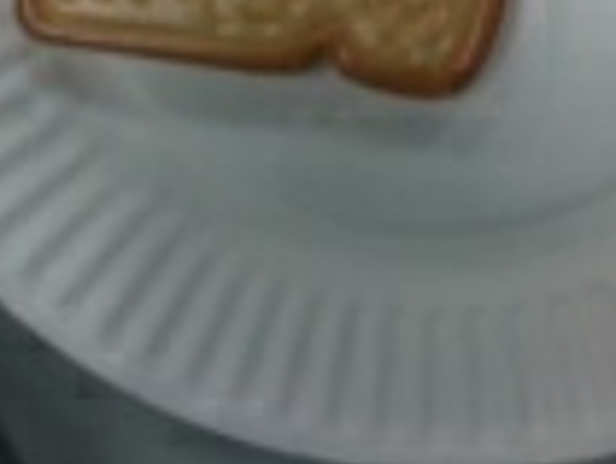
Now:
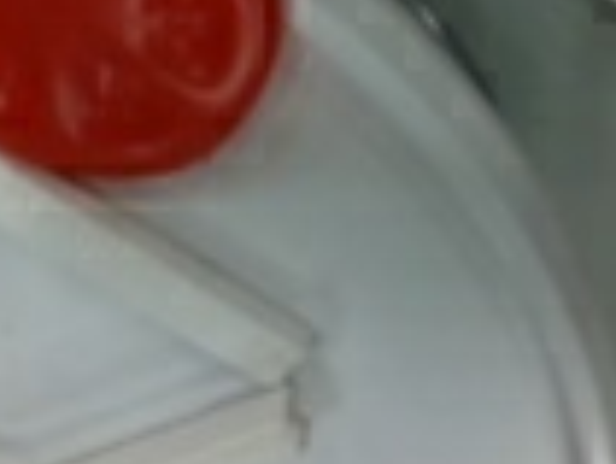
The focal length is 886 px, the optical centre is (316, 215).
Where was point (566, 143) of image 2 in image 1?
out of view
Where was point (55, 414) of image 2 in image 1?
out of view
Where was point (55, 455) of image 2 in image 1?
out of view
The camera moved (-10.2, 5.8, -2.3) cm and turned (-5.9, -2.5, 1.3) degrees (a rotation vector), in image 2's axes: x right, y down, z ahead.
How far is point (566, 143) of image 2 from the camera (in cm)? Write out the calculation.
In image 1: out of view, so can't triangulate
Depth ≈ 22.6 cm
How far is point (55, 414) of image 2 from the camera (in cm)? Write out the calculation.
In image 1: out of view, so can't triangulate
Depth ≈ 16.7 cm
